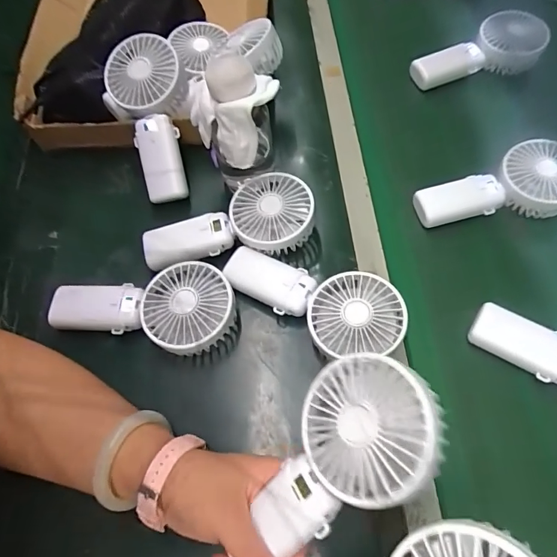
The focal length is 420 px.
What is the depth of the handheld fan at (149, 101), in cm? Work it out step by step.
Opposite edges: (152, 33), (151, 202)
True size ≈ 19.7 cm
Size in the image = √((152 − 151)² + (202 − 33)²) = 169 px
Distance from the camera = focal length × true size / size in the image = 420 × 19.7 / 169 = 49.0 cm
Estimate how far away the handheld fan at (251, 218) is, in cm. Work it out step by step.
Opposite edges: (143, 233), (314, 208)
True size ≈ 18.5 cm
Size in the image = √((314 − 143)² + (233 − 208)²) = 173 px
Distance from the camera = focal length × true size / size in the image = 420 × 18.5 / 173 = 44.9 cm
